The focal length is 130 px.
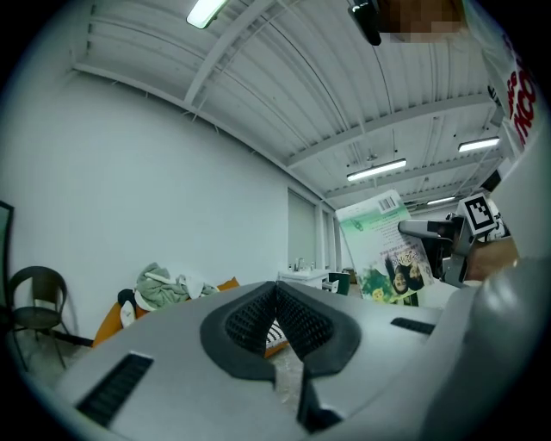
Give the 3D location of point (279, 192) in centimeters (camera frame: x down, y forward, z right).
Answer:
(-47.0, 253.9, 9.6)

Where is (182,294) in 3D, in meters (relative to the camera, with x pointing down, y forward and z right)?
(0.657, 0.873, -0.771)

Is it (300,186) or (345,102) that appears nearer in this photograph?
(345,102)

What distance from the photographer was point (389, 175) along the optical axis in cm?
272.9

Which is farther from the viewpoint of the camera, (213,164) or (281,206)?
(281,206)

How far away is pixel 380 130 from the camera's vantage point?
1.41 m

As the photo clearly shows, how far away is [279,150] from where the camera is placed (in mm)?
2357

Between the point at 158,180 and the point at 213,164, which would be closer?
the point at 158,180

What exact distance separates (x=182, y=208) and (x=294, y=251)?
7.524 feet

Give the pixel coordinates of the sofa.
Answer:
(108,326)

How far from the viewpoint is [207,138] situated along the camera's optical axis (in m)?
1.56

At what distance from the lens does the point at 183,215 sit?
1.23 meters

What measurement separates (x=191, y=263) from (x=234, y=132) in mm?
1851

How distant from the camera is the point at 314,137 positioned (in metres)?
2.01

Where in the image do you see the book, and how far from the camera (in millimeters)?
(383,249), 210 millimeters

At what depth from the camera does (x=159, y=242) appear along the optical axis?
3.296 feet

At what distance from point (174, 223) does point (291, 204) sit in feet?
7.96

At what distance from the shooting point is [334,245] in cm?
448.6

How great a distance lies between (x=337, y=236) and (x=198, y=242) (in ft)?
16.44
